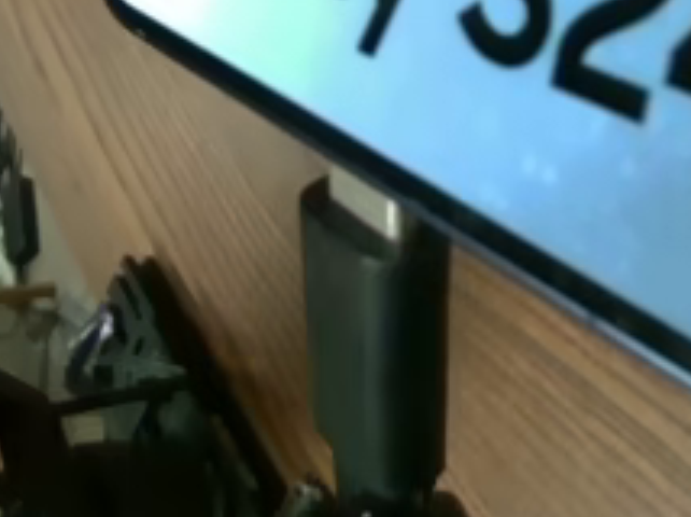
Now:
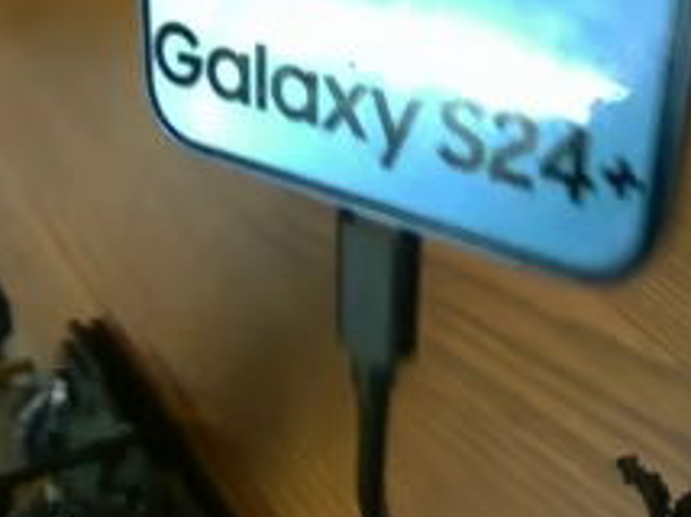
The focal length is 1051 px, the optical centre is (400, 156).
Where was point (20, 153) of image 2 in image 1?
[85, 82]
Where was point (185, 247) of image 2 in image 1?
[250, 195]
